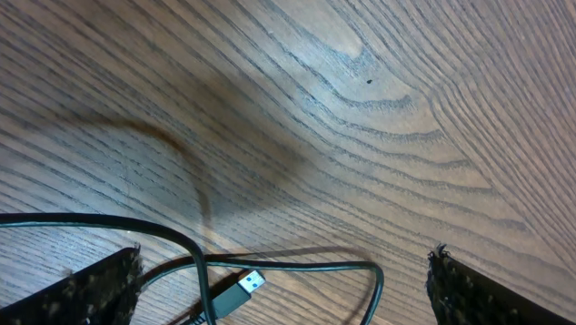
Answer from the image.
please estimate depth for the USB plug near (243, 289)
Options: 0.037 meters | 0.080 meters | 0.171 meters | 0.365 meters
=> 0.171 meters
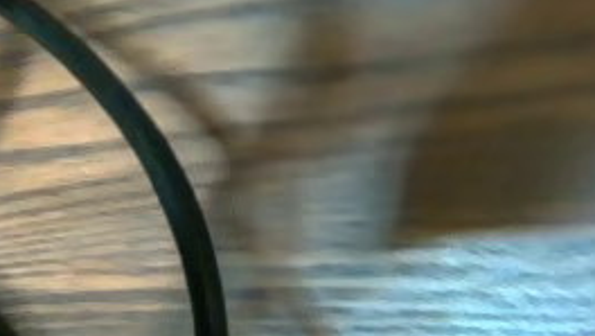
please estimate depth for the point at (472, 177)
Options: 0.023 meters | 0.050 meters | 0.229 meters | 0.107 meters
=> 0.107 meters
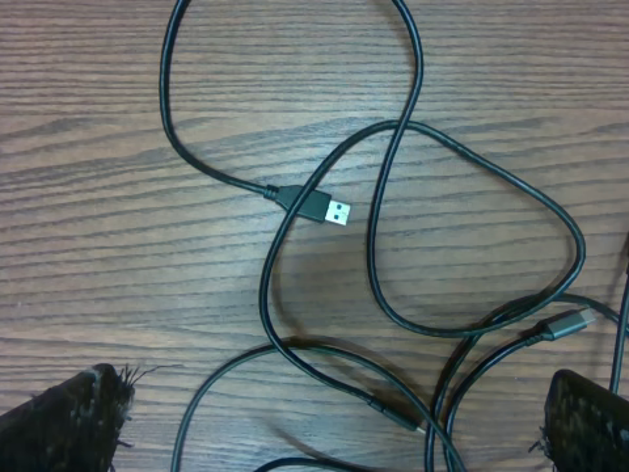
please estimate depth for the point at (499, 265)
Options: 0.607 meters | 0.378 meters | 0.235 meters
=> 0.235 meters
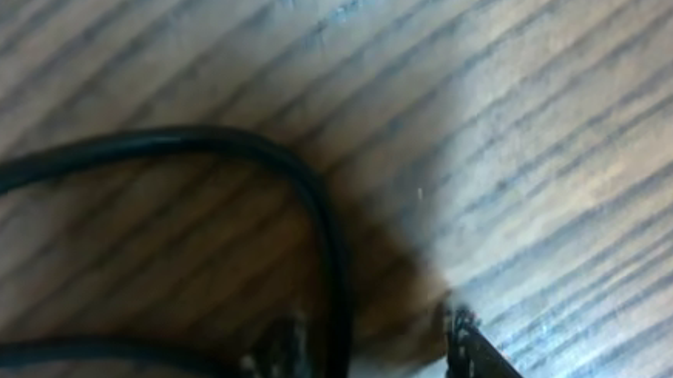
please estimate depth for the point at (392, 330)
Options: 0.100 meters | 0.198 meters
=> 0.100 meters
